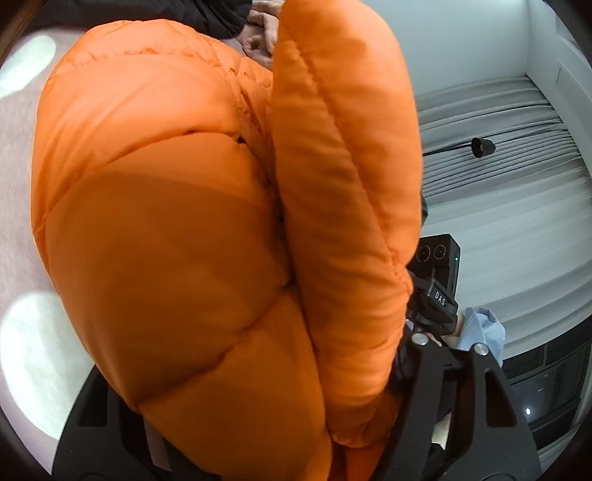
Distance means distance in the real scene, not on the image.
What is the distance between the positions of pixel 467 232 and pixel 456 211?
0.153 m

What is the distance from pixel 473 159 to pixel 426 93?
0.692 metres

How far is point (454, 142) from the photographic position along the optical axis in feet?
3.919

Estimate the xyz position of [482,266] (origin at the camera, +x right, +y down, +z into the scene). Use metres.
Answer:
(1.098, 0.190, 1.003)

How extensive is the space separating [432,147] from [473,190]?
1.371ft

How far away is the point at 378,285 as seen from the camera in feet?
0.218

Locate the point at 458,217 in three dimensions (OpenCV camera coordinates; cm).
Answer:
(99.6, -10.7, 114.3)

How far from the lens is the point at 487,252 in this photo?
0.997m

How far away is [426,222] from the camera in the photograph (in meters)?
1.259

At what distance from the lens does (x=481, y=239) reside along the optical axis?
103.4cm

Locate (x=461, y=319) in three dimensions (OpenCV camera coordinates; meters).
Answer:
(0.609, 0.313, 0.636)

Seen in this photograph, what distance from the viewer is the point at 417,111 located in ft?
4.476

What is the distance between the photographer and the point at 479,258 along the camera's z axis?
3.363 feet

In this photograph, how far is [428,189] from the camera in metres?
1.260

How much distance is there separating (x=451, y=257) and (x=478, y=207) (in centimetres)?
127.1

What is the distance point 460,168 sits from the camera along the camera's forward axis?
1.136 m
